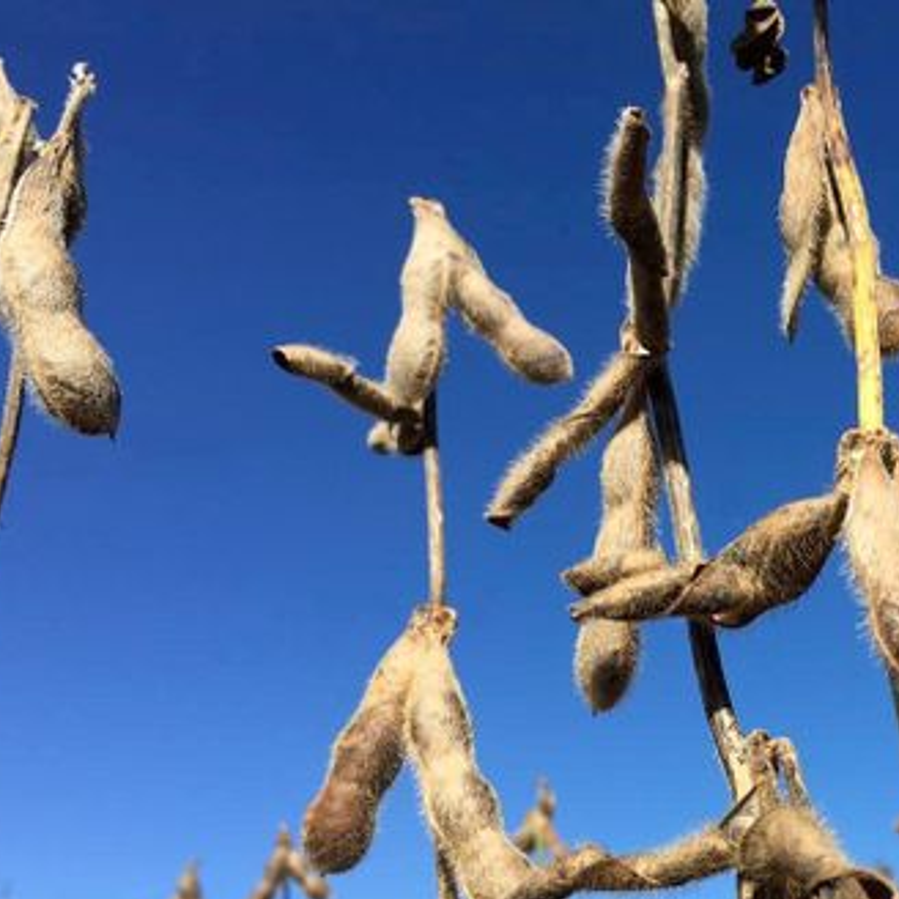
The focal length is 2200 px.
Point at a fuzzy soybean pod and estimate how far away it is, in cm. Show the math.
Pixel: (53, 280)
Endpoints: (67, 426), (72, 72)
Size in pixels = √((72 - 67)² + (426 - 72)²) = 354 px
Real size ≈ 4.7 cm
Distance from the camera = focal length × real size / size in pixels = 2200 × 4.7 / 354 = 29.2 cm
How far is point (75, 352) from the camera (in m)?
0.286
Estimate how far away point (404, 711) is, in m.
0.271
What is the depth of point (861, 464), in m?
0.226
